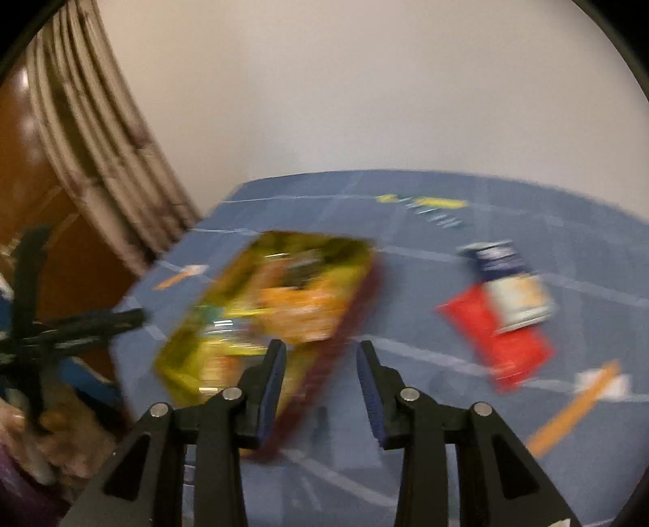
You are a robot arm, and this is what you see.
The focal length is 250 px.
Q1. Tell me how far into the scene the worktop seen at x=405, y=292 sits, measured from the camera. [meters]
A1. About 0.250 meters.

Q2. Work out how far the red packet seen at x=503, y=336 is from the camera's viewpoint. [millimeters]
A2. About 163 millimeters.

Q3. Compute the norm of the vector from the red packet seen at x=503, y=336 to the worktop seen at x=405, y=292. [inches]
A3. About 4.5 inches.

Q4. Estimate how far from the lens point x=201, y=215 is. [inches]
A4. About 42.4 inches.

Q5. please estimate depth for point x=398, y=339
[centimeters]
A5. About 21.6 centimeters.

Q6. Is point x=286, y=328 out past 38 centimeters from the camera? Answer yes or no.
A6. No.

